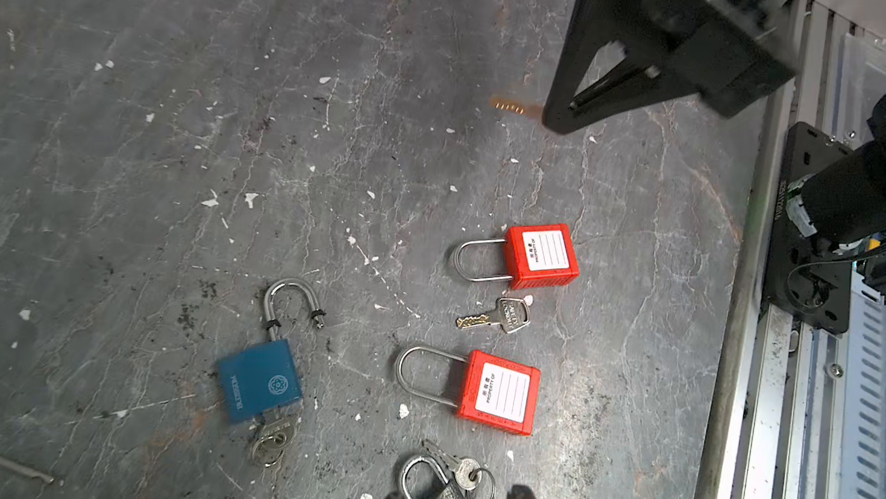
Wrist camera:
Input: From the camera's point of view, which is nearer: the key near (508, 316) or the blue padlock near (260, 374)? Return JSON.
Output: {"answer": "blue padlock"}
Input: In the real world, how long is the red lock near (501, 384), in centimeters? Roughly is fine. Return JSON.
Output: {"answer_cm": 9}
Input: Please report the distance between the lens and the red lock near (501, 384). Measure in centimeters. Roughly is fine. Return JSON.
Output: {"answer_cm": 25}
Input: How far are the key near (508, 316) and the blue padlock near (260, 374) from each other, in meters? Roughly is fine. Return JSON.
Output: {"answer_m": 0.16}
